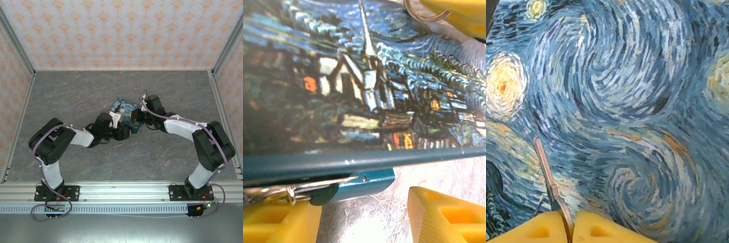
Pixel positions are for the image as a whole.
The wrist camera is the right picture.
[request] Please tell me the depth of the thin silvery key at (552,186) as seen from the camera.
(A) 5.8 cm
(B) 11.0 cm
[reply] (B)
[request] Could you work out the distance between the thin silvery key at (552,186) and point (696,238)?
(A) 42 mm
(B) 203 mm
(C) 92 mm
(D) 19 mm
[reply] (A)
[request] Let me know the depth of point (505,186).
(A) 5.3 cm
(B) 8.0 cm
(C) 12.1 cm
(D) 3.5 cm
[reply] (C)
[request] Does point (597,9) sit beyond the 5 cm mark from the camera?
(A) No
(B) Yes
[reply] (B)
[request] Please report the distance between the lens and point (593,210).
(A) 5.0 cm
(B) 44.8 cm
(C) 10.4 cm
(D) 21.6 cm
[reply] (C)
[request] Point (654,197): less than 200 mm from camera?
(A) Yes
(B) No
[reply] (A)
